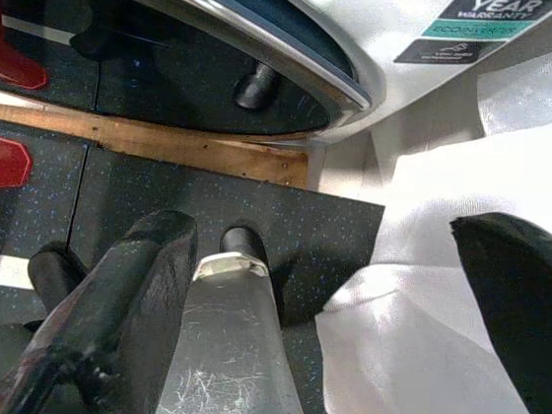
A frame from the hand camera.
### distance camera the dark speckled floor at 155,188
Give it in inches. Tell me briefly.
Somewhere near 24.3 inches.

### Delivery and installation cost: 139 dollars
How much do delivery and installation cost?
Delivery and installation cost 139 dollars.

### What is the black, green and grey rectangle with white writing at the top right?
It is a label that mentions a warranty.

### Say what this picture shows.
A gripper is held over a dark speckled floor in front of a white appliance with a rounded glossy door, with white fabric to the right.

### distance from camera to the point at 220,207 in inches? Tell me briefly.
Maybe 24.8 inches.

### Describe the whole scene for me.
The camera looks down past dark gripper fingers and a scratched grey metal piece at a dark floor with light specks. A rounded, glossy door on a white appliance is at the top, with a strip of wood below it. White fabric lies on the right, and parts of red objects show at the left edge.

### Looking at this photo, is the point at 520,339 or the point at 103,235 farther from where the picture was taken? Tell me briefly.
Looks like the point at 103,235.

